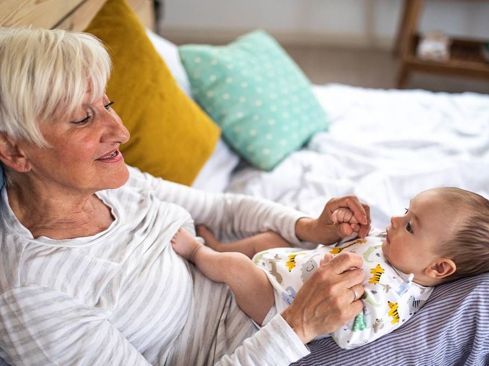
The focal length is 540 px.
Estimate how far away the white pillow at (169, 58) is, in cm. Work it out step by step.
Edge pixels: (148, 29), (190, 97)
Real size ≈ 29.5 cm
Size in pixels = sqrt((190 - 148)^2 + (97 - 29)^2) = 80 px
Distance = focal length * real size / size in pixels = 540 * 29.5 / 80 = 199.1 cm
